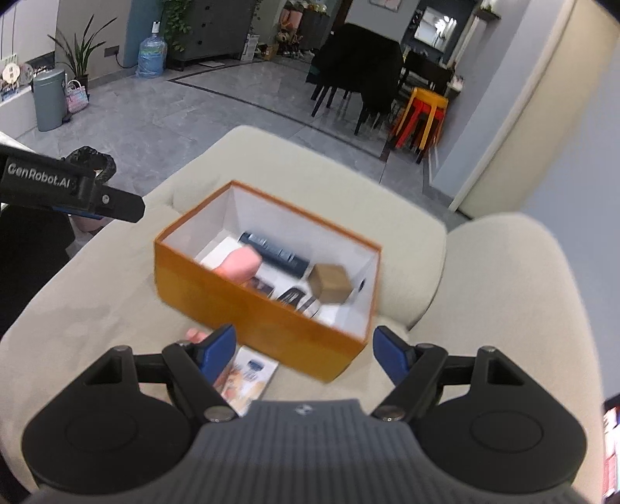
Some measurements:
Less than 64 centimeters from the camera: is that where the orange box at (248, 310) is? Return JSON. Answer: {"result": true}
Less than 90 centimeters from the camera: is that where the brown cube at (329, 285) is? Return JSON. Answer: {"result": true}
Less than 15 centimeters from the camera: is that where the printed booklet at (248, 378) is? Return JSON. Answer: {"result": false}
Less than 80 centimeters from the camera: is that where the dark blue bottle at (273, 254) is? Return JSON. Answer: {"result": true}
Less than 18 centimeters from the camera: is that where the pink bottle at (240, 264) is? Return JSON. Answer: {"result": false}
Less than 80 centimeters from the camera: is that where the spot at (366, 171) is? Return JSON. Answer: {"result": false}
